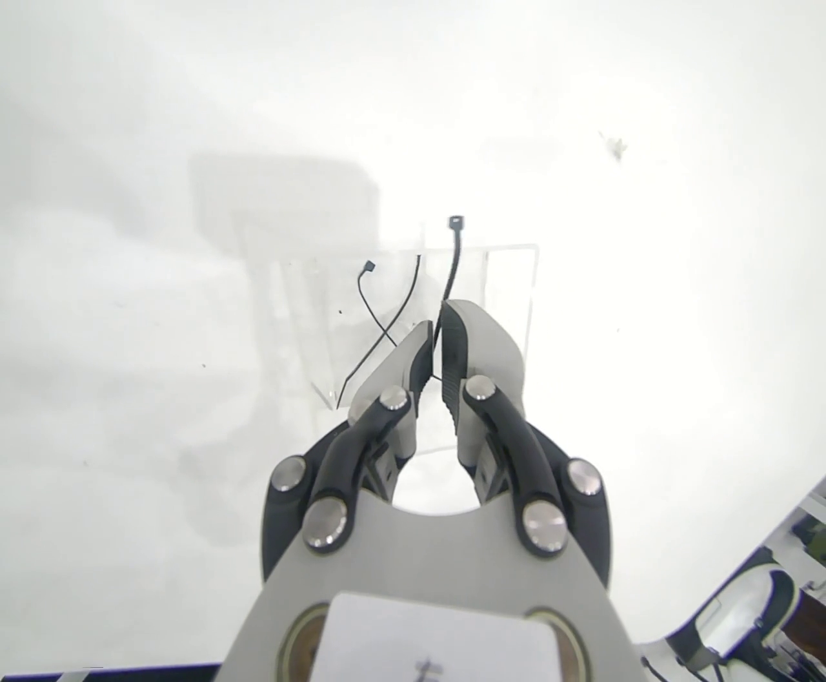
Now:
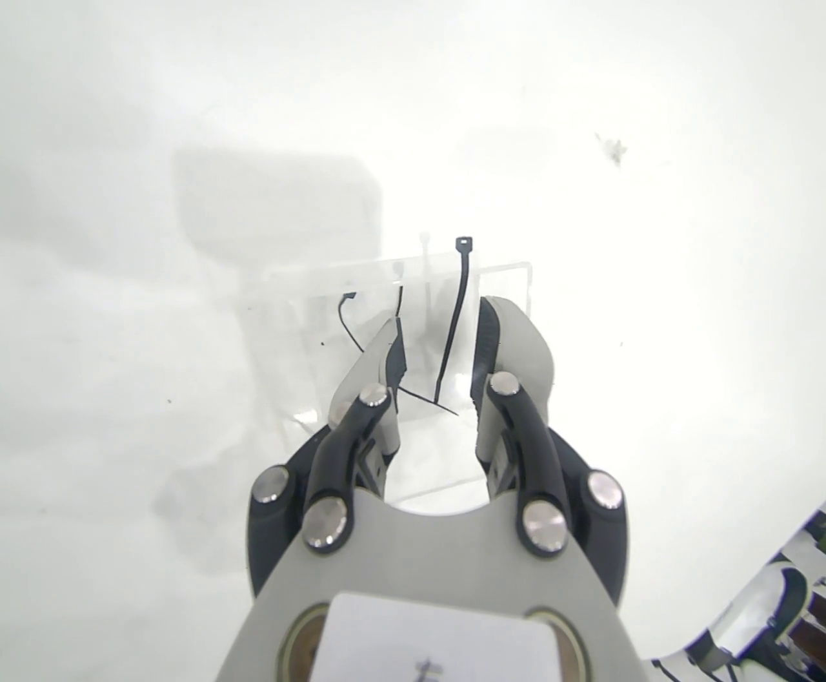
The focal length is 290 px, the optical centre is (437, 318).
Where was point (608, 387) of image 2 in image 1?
[605, 369]
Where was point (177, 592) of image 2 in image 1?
[191, 555]
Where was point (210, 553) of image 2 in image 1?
[226, 516]
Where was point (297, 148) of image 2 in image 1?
[326, 128]
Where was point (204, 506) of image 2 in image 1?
[223, 470]
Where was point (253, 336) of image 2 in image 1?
[277, 306]
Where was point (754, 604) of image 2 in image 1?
[742, 605]
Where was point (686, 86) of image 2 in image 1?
[683, 84]
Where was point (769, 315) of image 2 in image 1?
[757, 306]
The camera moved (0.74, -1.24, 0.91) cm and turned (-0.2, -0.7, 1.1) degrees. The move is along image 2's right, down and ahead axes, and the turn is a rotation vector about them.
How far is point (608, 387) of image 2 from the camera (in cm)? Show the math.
Match in image 1: (605, 369)
Lens distortion: small
Without the rotation = (605, 369) rotated by (0.2, 0.7, -1.1) degrees = (611, 365)
Shift in y = 365 − 387 = -22 px
Pixels from centre = 365 − 318 = 47 px
Depth = (focal length × move down − pixels from centre × move ahead) / shift = (290 × (-1.24) − 47 × 0.91) / (-22) = (-359.6 − 42.77) / (-22) = -402.37 / (-22) = 18.3 cm
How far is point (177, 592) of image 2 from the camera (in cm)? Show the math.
Match in image 1: (191, 555)
Lens distortion: small
Without the rotation = (191, 555) rotated by (0.2, 0.7, -1.1) degrees = (202, 556)
Shift in y = 556 − 592 = -36 px
Pixels from centre = 556 − 318 = 238 px
Depth = (focal length × move down − pixels from centre × move ahead) / shift = (290 × (-1.24) − 238 × 0.91) / (-36) = (-359.6 − 216.58) / (-36) = -576.18 / (-36) = 16.0 cm
